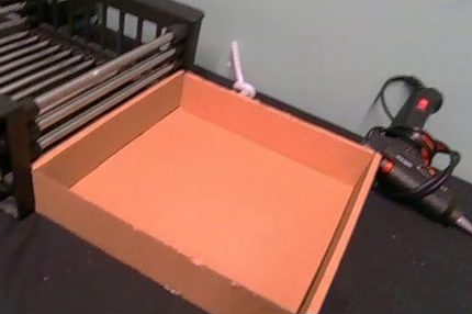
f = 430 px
### Tell me if the brown box located at x=223, y=195 is wider than 500 millimetres. Answer yes or no.
No

### Depth estimate for the brown box located at x=223, y=195, please. Answer in millimeters. No need to be exact. Write numbers in words.
Three hundred fifty-one millimetres

